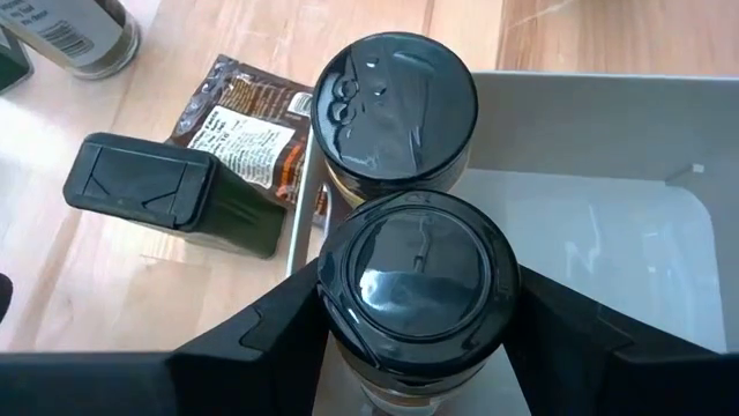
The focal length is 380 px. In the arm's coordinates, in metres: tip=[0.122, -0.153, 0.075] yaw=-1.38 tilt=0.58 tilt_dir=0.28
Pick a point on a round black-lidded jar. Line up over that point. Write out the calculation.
Round black-lidded jar: pixel (394, 111)
Going straight down, the gripper lands at: (406, 276)
Error right in the picture ≈ -0.003 m
Error up in the picture ≈ 0.040 m
Picture right, in the arm's axes = (cos(yaw), sin(yaw)) = (cos(-1.38), sin(-1.38)) = (0.190, -0.982)
Picture up, in the arm's axes = (-sin(yaw), cos(yaw)) = (0.982, 0.190)
Move = error right · picture right + error up · picture up = -0.003 · (0.190, -0.982) + 0.040 · (0.982, 0.190) = (0.039, 0.011) m
Goal = tip + move = (0.122, -0.153) + (0.039, 0.011) = (0.161, -0.142) m
Length of the move = √(0.039² + 0.011²) = 0.041 m
Lined up before moving (within 0.02 m)? 0.041 ≥ 0.02, so no
